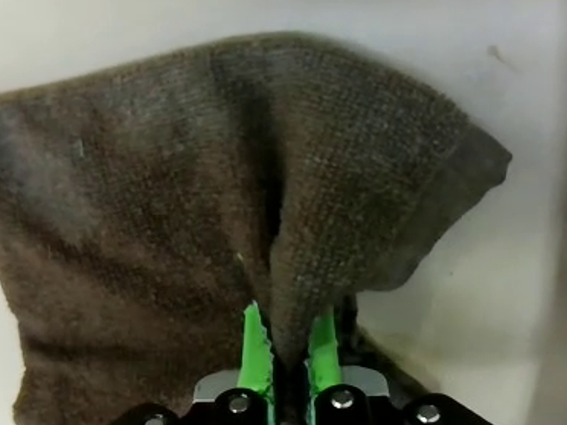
Work out how far point (549, 169) is from the camera's viewpoint. Reply in plain English.
The distance from the camera to point (549, 169) is 146 mm.

Work out how far the cloth located at (147, 210) is from the camera's viewpoint. Reply in plain English.
The distance from the camera to the cloth located at (147, 210) is 146 mm.

Work out how far point (259, 404) is from the camera's viewpoint. Reply in plain English.
The distance from the camera to point (259, 404) is 101 mm.

